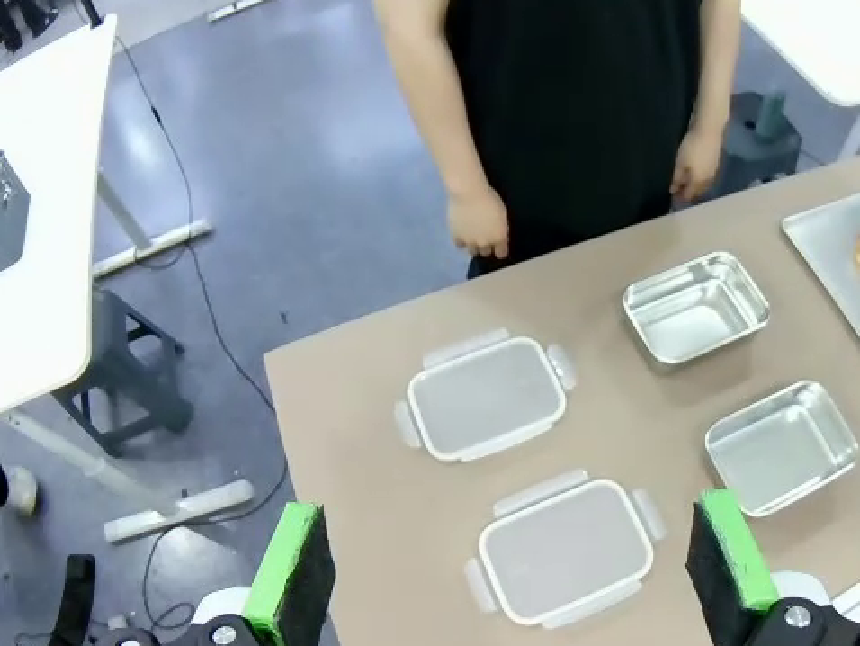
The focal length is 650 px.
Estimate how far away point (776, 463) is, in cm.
77.9
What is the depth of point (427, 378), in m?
0.85
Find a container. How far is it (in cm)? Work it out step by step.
Location: (695, 306)
Edges: (678, 267), (714, 349)
Apparent size = √((714 - 678)² + (349 - 267)²) = 90 px
Real size ≈ 12.4 cm
Depth = focal length × real size / apparent size = 650 × 12.4 / 90 = 89.6 cm
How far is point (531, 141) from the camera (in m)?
0.85
